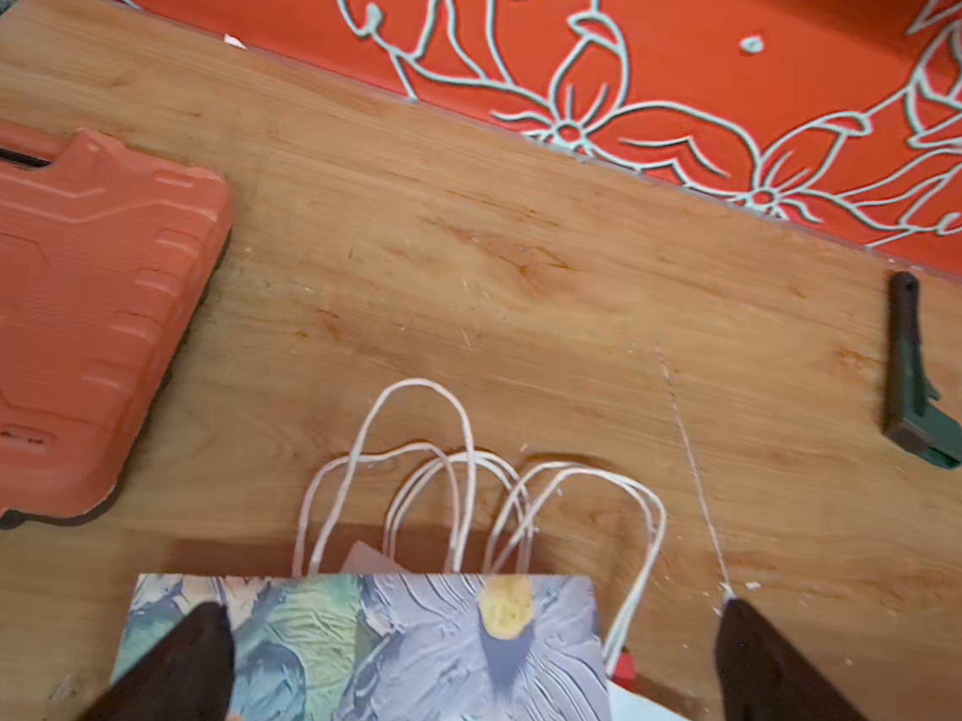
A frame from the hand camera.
> Advance the TCP 0.1 metres along its approach direction: would it remain short of the paper bag located at (378,694)? Reply YES or NO.
NO
> alignment move for the paper bag located at (378,694) (m)?
Move the gripper 0.039 metres left and 0.162 metres down.
